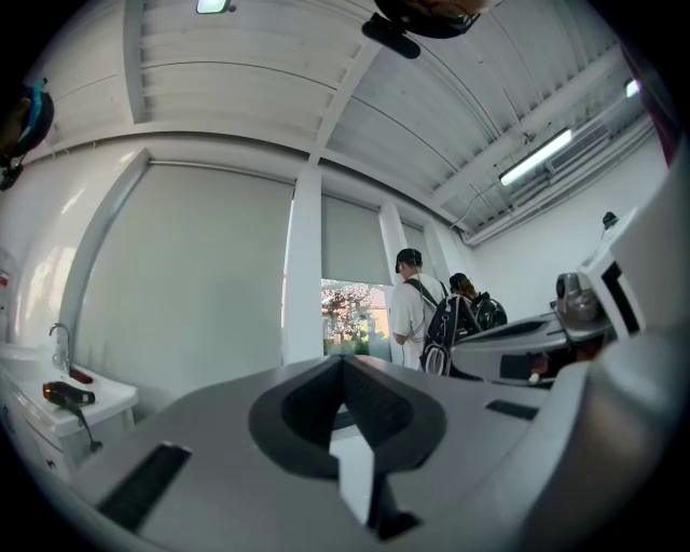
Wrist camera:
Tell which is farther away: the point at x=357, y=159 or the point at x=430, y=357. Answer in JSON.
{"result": "point at x=357, y=159"}

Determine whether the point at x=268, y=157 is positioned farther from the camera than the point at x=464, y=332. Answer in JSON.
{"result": true}

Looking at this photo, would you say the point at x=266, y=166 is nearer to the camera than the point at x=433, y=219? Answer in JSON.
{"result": true}

